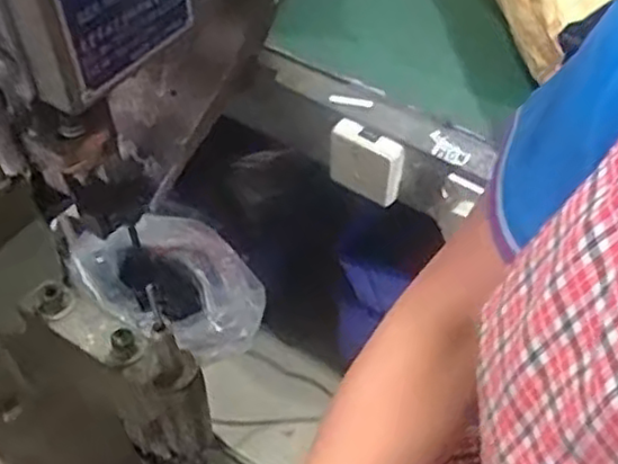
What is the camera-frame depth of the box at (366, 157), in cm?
88.8
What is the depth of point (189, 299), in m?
0.682
